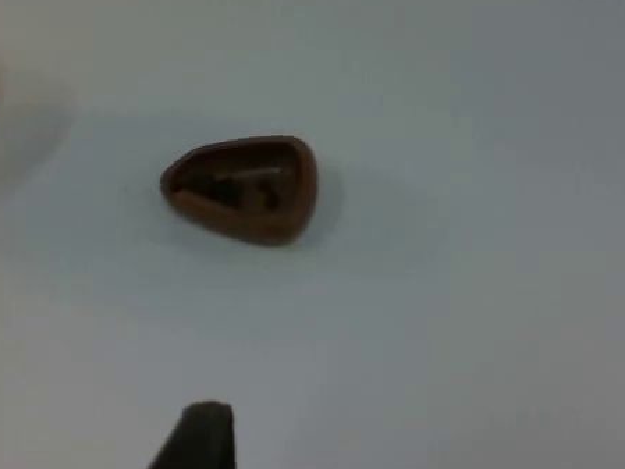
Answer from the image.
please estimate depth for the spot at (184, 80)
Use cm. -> 59.0
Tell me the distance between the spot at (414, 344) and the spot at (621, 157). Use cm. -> 19.3
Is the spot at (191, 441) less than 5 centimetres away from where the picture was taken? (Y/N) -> N
